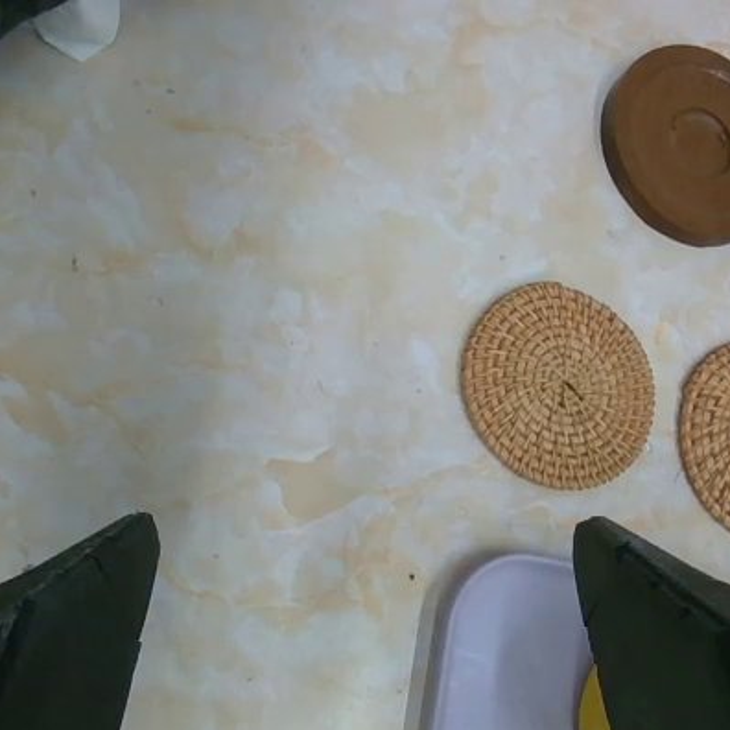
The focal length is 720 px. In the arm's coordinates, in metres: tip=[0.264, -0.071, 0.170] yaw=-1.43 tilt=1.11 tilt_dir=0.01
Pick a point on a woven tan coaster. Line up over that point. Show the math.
Woven tan coaster: pixel (559, 388)
Where the gripper would land: (277, 570)
Gap right in the image: about 0.128 m
Gap up in the image: about 0.086 m
Image right, in the arm's axes = (cos(yaw), sin(yaw)) = (cos(-1.43), sin(-1.43)) = (0.140, -0.990)
Image up, in the arm's axes = (-sin(yaw), cos(yaw)) = (0.990, 0.140)
Move = gap right * image right + gap up * image up = 0.128 * (0.140, -0.990) + 0.086 * (0.990, 0.140) = (0.103, -0.115) m
Goal = tip + move = (0.264, -0.071) + (0.103, -0.115) = (0.367, -0.186) m
Distance to move = sqrt(0.103^2 + (-0.115)^2) = 0.154 m
Lined up before moving (within 0.02 m)? 0.154 >= 0.02, so no
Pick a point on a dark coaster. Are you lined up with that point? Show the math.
Dark coaster: pixel (694, 137)
Where the gripper would land: (277, 570)
Gap right in the image: about 0.213 m
Gap up in the image: about 0.228 m
Image right, in the arm's axes = (cos(yaw), sin(yaw)) = (cos(-1.43), sin(-1.43)) = (0.140, -0.990)
Image up, in the arm's axes = (-sin(yaw), cos(yaw)) = (0.990, 0.140)
Move = gap right * image right + gap up * image up = 0.213 * (0.140, -0.990) + 0.228 * (0.990, 0.140) = (0.256, -0.179) m
Goal = tip + move = (0.264, -0.071) + (0.256, -0.179) = (0.520, -0.250) m
Distance to move = sqrt(0.256^2 + (-0.179)^2) = 0.312 m
Lined up (within 0.02 m)? 0.312 >= 0.02, so no
